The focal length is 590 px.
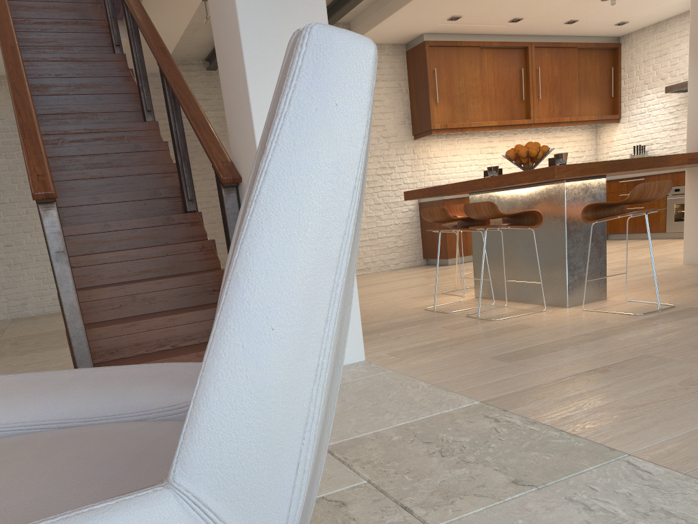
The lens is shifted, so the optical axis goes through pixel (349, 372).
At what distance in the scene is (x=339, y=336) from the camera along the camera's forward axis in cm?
73

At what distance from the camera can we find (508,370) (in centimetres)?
276

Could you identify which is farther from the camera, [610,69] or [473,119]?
[610,69]

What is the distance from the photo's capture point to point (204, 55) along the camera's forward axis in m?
7.88

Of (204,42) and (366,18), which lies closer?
(366,18)

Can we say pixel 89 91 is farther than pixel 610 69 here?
No

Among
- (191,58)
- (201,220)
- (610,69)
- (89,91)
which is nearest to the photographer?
(201,220)

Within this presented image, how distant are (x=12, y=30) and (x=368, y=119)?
4.19 metres

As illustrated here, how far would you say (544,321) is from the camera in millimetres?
3729

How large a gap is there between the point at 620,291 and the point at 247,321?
4405 millimetres

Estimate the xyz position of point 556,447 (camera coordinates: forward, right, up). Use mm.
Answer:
(1873, 654, -234)

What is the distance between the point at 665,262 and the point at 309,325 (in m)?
6.02

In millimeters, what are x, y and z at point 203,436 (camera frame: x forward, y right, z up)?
(644, -158, -69)

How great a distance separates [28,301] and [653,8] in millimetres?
8668

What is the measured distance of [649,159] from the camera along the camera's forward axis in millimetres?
3692

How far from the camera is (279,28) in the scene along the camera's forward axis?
2.76 metres

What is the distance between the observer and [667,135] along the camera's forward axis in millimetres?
8209

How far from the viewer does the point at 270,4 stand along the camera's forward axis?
273 cm

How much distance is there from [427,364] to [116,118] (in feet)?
11.6

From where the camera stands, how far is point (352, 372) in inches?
121

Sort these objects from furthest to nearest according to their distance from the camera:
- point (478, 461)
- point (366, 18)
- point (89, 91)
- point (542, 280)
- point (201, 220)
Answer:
point (366, 18) > point (89, 91) > point (542, 280) > point (201, 220) > point (478, 461)

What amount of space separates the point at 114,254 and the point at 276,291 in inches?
131

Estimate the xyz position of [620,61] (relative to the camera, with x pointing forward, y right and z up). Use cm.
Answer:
(859, 393, 451)
